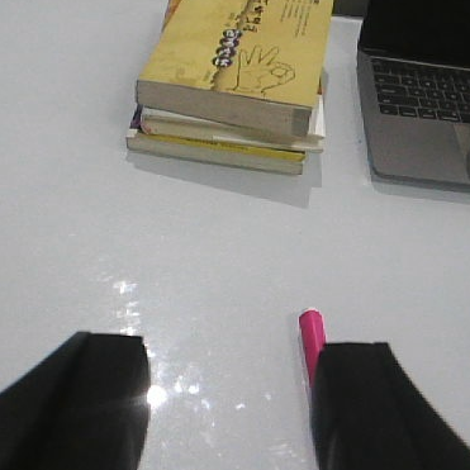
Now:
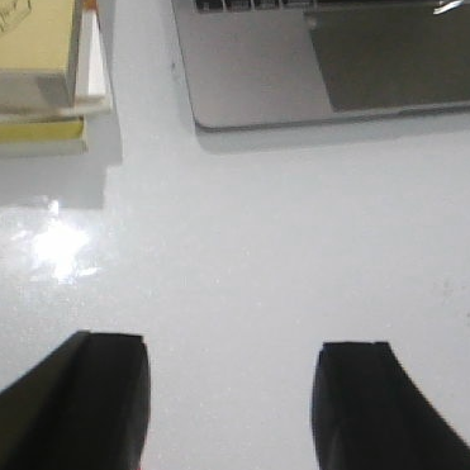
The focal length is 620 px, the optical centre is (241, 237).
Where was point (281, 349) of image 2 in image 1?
[422, 303]
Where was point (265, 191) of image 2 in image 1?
[417, 217]
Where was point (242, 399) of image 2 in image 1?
[393, 324]
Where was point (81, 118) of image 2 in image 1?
[303, 152]
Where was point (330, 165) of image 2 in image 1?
[464, 211]
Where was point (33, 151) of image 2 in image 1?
[269, 165]
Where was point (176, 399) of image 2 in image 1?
[348, 313]
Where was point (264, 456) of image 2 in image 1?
[405, 359]
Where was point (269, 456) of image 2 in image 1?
[409, 360]
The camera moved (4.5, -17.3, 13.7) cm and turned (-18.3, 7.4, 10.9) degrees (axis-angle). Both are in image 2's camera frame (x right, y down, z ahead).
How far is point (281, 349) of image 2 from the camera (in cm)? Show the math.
In image 1: (422, 303)
Lens distortion: small
Without the rotation = (422, 303) rotated by (18.3, -7.4, -10.9) degrees = (331, 76)
Shift in y = 76 - 349 = -273 px
Pixels from centre = 76 - 237 = -161 px
Depth = (focal length × move down - pixels from centre × move ahead) / shift = (620 × (-17.3) - (-161) × 13.7) / (-273) = (-10726 - (-2205.7)) / (-273) = -8520.3 / (-273) = 31.2 cm
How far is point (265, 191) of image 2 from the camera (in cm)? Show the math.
In image 1: (417, 217)
Lens distortion: small
Without the rotation = (417, 217) rotated by (18.3, -7.4, -10.9) degrees = (316, -14)
Shift in y = -14 - 191 = -205 px
Pixels from centre = -14 - 237 = -251 px
Depth = (focal length × move down - pixels from centre × move ahead) / shift = (620 × (-17.3) - (-251) × 13.7) / (-205) = (-10726 - (-3438.7)) / (-205) = -7287.3 / (-205) = 35.5 cm
